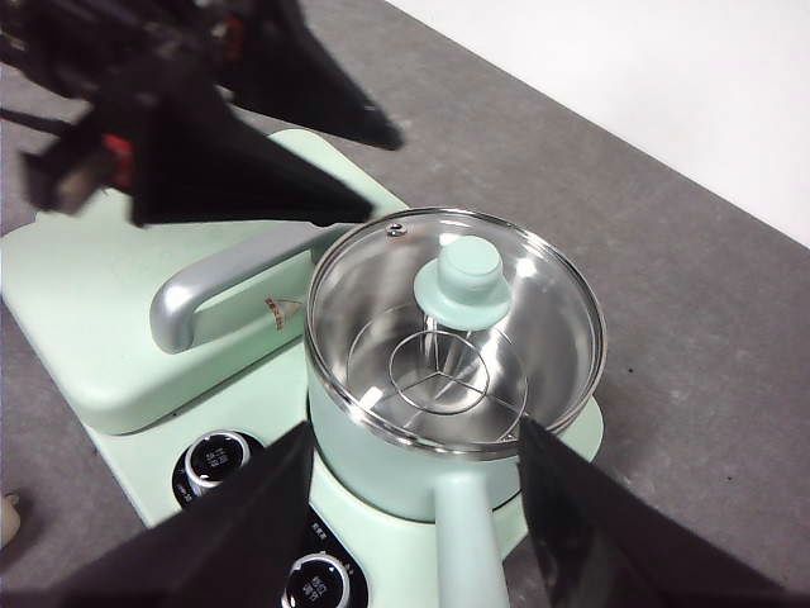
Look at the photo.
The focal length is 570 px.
Question: What's the sideways correction so the jaws line up with the pot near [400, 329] (mm)? Roughly is fine. Use a full sentence.
Answer: Lining my fingers up with the pot takes a sideways move of 9 mm left.

Question: Which way is the knob near [218, 452] from the fingertips, left or right, and how far (mm)? Roughly is fine. Use a full sentence.
Answer: The off-center distance of the knob near [218, 452] from the gripper centerline is 105 mm left.

Question: How much approach distance remains between the fingertips and the knob near [218, 452] (mm)? Roughly is fine. Use a full sentence.
Answer: Only counting the approach direction, the knob near [218, 452] is forward of the fingertip plane by 152 mm.

Question: How far ahead of the fingertips is the pot, measured along the gripper's pointing direction (mm)? Roughly is fine. Use a full sentence.
Answer: Looking down the gripper's axis, the fingertips are behind the pot by 202 mm.

